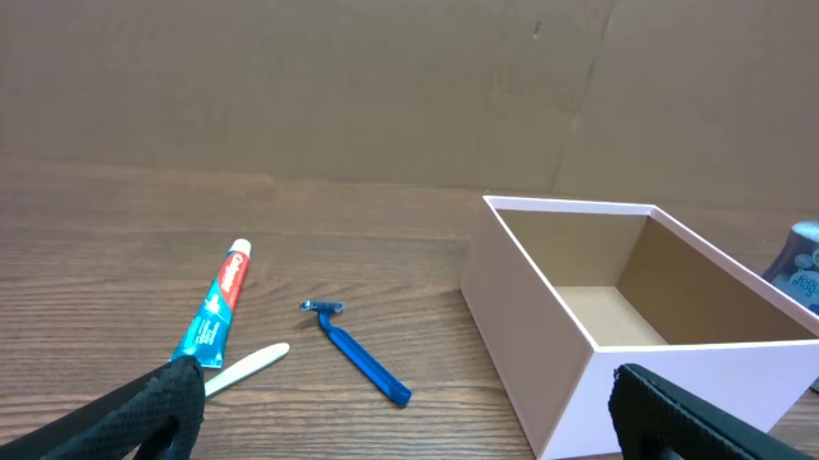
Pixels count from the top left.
The toothpaste tube near x=202, y=343 doesn't move. Which way, right or left, does the blue razor near x=388, y=383 need to travel in the image to reach it?
Answer: Left
If the gripper were moved 10 cm forward, would its fingertips pass beyond the blue razor near x=388, y=383?
Answer: No
